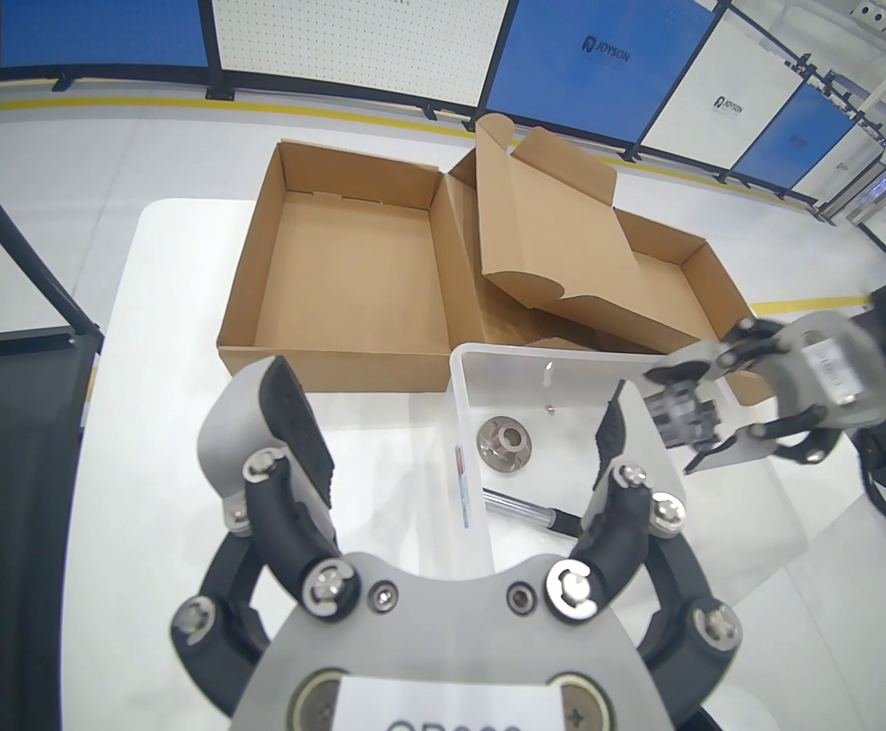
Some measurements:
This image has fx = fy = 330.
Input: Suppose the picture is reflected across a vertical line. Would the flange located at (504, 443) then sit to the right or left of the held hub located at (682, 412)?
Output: right
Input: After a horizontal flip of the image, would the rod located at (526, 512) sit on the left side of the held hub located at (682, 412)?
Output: no
